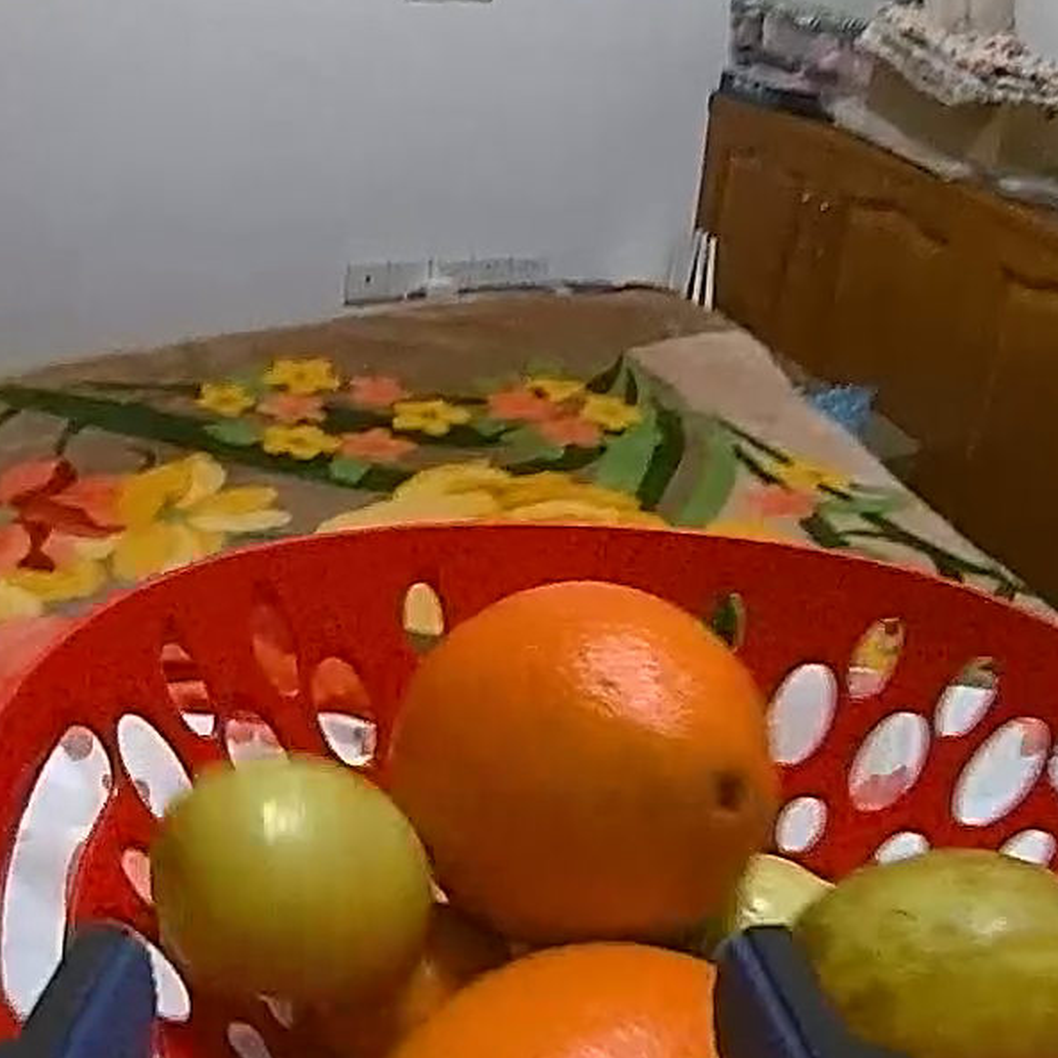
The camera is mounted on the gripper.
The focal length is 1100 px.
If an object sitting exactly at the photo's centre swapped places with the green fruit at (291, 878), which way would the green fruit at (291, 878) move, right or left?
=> right
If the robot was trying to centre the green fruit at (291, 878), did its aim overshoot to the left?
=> no
